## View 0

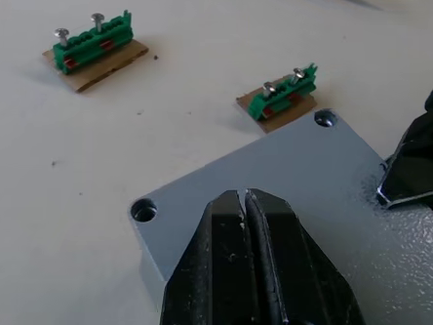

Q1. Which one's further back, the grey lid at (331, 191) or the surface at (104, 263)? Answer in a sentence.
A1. Depth comparison of the grey lid at (331, 191) and the surface at (104, 263): the farther is the surface at (104, 263).

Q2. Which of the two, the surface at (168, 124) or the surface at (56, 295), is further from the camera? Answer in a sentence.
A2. Given the surface at (168, 124) and the surface at (56, 295), the farther one from the lens is the surface at (168, 124).

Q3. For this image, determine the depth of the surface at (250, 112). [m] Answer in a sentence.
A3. The estimated depth of the surface at (250, 112) from the camera is 0.210 meters.

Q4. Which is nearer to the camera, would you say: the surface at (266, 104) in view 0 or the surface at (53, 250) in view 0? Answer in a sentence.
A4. Between the surface at (266, 104) in view 0 and the surface at (53, 250) in view 0, the one that comes first in depth is the surface at (53, 250) in view 0.

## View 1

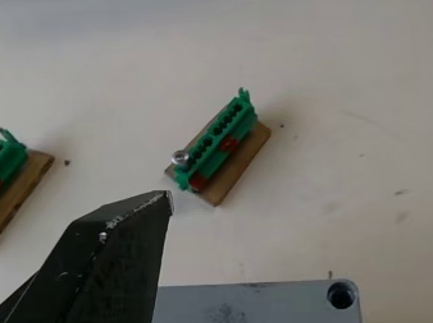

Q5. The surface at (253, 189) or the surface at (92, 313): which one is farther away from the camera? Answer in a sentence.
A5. For the surface at (253, 189) versus the surface at (92, 313), the deeper object is the surface at (253, 189).

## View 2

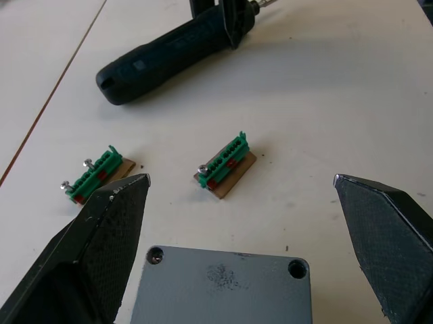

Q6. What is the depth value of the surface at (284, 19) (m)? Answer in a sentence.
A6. Seen from the camera, the surface at (284, 19) lies at a depth of 0.296 meters.

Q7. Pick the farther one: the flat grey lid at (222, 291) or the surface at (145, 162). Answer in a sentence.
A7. Comparing the flat grey lid at (222, 291) with the surface at (145, 162), the object at greater depth is the surface at (145, 162).

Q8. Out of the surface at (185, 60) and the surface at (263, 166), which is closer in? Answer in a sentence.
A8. Measured from the camera, the closer of the surface at (185, 60) and the surface at (263, 166) is the surface at (263, 166).

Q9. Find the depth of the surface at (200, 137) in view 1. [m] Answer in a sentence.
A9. The distance from the camera to the surface at (200, 137) in view 1 is 0.222 meters.

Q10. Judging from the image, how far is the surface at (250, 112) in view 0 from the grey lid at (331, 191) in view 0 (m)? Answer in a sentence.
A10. The surface at (250, 112) in view 0 and the grey lid at (331, 191) in view 0 are 0.101 meters apart.

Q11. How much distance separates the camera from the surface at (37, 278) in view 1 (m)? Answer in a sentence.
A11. The surface at (37, 278) in view 1 has a depth from the camera of 0.070 meters.

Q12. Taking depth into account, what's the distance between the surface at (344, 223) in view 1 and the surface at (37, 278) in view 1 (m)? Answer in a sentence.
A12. The straight-line distance between the surface at (344, 223) in view 1 and the surface at (37, 278) in view 1 is 0.151 meters.

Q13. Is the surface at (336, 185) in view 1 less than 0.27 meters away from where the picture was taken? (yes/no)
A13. Yes

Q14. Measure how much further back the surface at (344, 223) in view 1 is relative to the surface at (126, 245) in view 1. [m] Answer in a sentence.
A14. The surface at (344, 223) in view 1 is more remote from the camera than the surface at (126, 245) in view 1 by 0.119 meters.

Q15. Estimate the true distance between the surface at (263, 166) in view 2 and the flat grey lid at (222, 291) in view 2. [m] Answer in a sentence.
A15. The surface at (263, 166) in view 2 and the flat grey lid at (222, 291) in view 2 sit about 0.110 meters from each other.

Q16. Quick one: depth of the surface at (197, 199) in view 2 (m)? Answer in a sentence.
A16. The surface at (197, 199) in view 2 is at a depth of 0.193 meters.

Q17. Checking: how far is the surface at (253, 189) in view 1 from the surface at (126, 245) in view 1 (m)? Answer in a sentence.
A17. A string stretched from the surface at (253, 189) in view 1 to the surface at (126, 245) in view 1 would measure 0.136 meters.

